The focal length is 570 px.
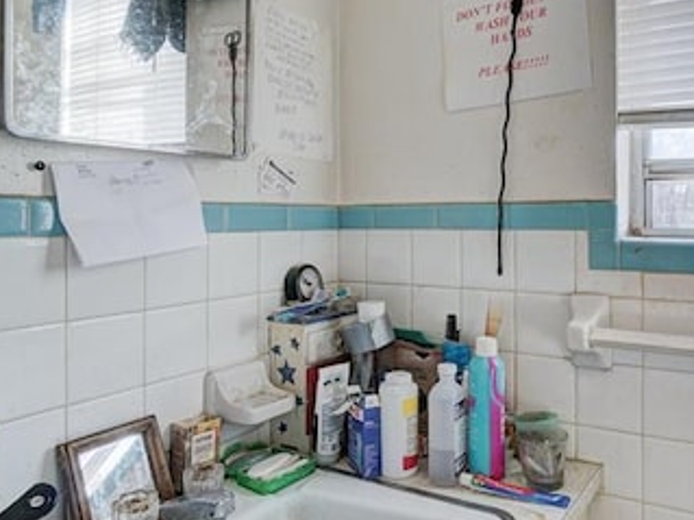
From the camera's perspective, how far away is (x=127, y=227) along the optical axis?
1.03 meters

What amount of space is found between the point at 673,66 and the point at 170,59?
0.93m

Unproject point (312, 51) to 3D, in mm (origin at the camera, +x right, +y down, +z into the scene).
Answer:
(-67, -489, 1364)

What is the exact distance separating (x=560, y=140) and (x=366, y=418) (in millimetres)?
669

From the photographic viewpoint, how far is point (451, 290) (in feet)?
4.14

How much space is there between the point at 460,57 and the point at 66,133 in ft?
2.48

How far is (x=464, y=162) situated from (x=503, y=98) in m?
0.16

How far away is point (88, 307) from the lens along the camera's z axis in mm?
1001

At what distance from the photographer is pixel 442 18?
1.25 metres

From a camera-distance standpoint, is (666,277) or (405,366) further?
(405,366)

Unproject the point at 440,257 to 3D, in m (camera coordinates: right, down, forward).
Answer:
(0.22, -0.01, 1.28)

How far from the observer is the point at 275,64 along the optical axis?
1.28m

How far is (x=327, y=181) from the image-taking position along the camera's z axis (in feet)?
4.70

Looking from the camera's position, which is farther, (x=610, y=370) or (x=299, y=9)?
(x=299, y=9)

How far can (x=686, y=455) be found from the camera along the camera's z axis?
0.98 m

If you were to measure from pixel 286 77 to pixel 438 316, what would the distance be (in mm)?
629

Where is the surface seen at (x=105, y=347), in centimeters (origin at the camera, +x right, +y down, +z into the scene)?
(-37, 14, 103)

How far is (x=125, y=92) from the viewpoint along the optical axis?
1.04 meters

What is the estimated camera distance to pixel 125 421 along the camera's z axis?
3.46ft

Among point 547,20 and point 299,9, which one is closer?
point 547,20

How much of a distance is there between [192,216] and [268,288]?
0.81ft
